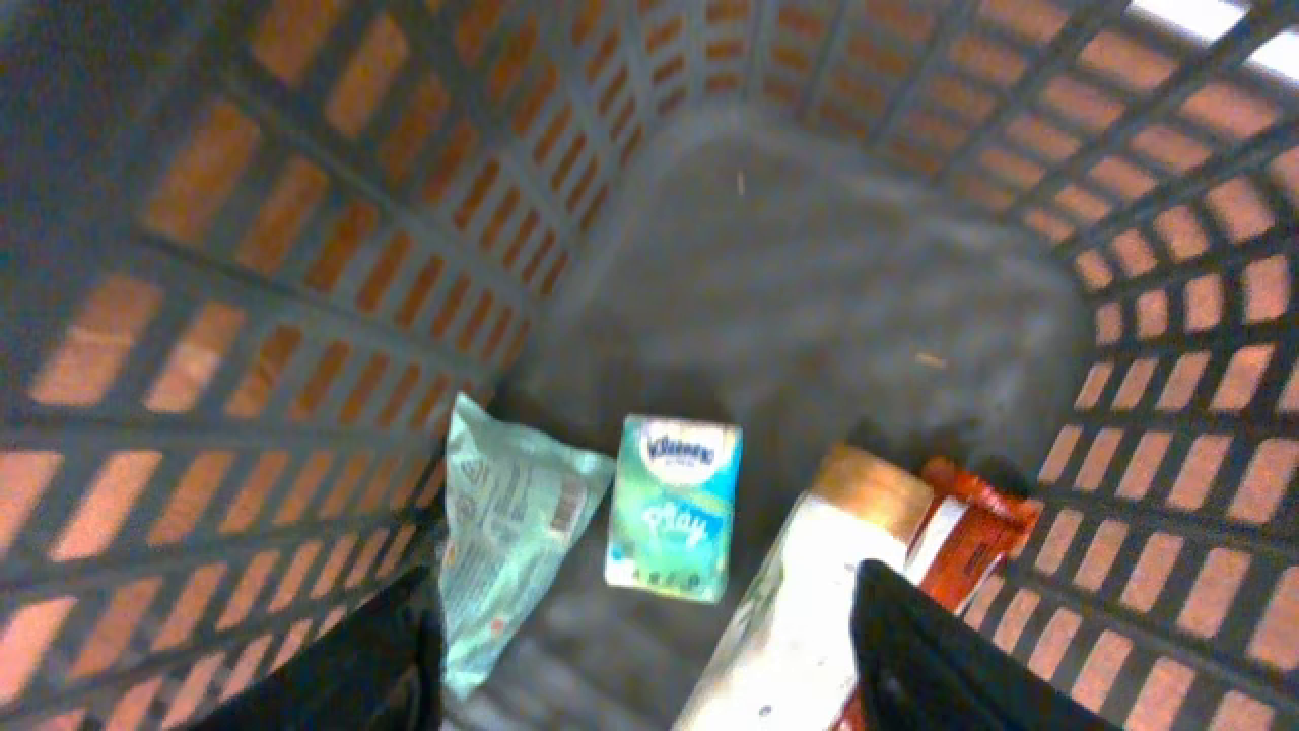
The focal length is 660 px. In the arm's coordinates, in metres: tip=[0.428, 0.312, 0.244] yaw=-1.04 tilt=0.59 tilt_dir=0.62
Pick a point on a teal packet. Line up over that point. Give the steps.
Teal packet: pixel (678, 455)
Where the gripper would land: (678, 504)
Offset right in the picture ≈ 0.000 m
Offset up in the picture ≈ 0.021 m
Picture right, in the arm's axes = (cos(yaw), sin(yaw)) = (cos(-1.04), sin(-1.04)) = (0.506, -0.862)
Picture up, in the arm's axes = (-sin(yaw), cos(yaw)) = (0.862, 0.506)
Move = offset right × picture right + offset up × picture up = 0.000 × (0.506, -0.862) + 0.021 × (0.862, 0.506) = (0.018, 0.011) m
New position = tip + move = (0.428, 0.312) + (0.018, 0.011) = (0.446, 0.323) m
Distance to move = √(0.018² + 0.011²) = 0.021 m
Lined up to begin with (within 0.02 m)? 0.021 ≥ 0.02, so no
